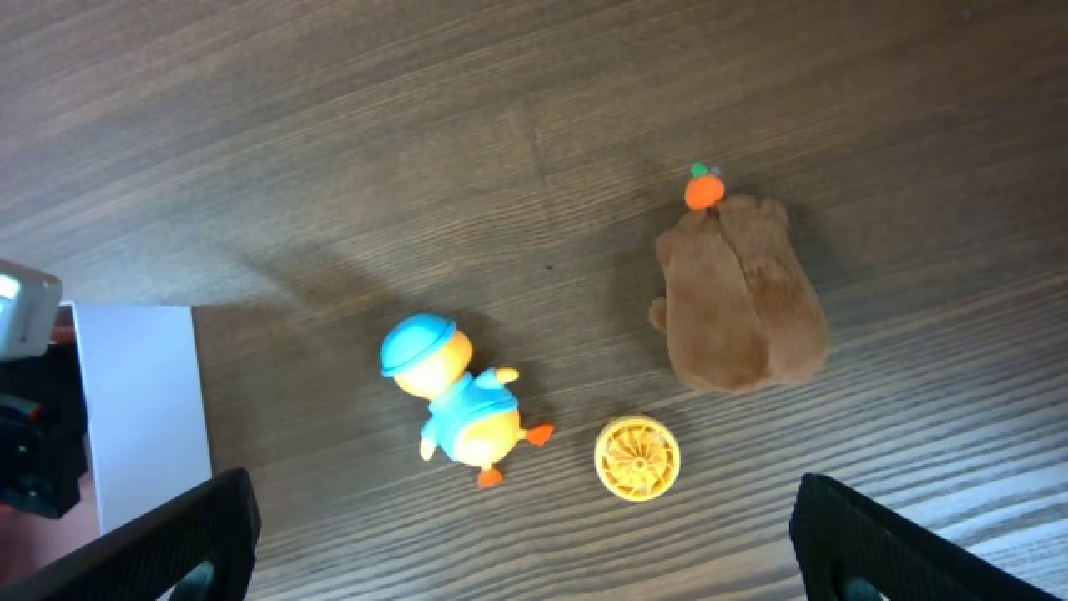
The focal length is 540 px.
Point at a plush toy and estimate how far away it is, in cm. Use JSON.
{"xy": [740, 316], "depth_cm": 26.8}
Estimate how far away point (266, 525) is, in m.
0.37
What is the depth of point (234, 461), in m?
0.38
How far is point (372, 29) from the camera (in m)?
0.39
